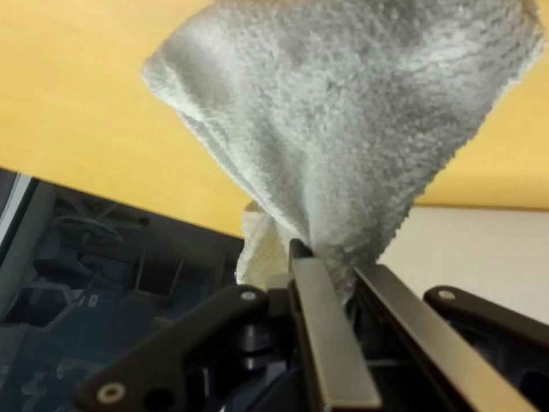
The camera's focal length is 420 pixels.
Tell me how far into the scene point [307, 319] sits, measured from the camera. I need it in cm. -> Roughly 10.1 centimetres.
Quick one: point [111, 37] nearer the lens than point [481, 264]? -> Yep.
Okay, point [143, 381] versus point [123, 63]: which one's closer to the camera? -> Point [143, 381].
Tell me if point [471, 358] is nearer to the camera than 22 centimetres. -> Yep.
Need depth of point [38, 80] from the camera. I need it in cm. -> Roughly 41.3 centimetres.
